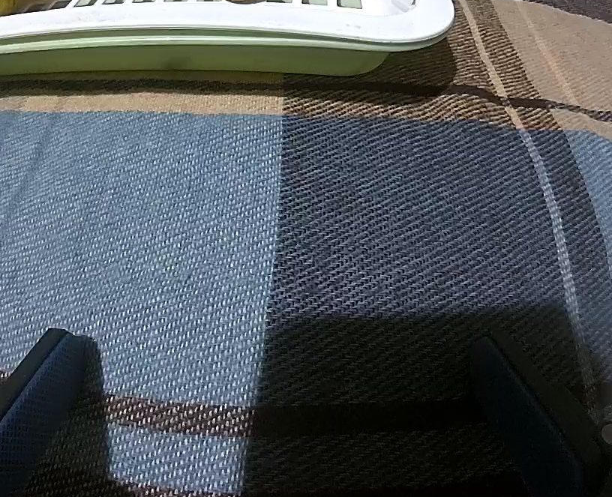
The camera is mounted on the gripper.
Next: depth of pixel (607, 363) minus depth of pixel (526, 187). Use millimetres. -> -32 millimeters
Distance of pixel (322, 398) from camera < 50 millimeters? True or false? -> false
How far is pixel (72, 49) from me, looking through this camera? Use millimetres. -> 133 millimeters
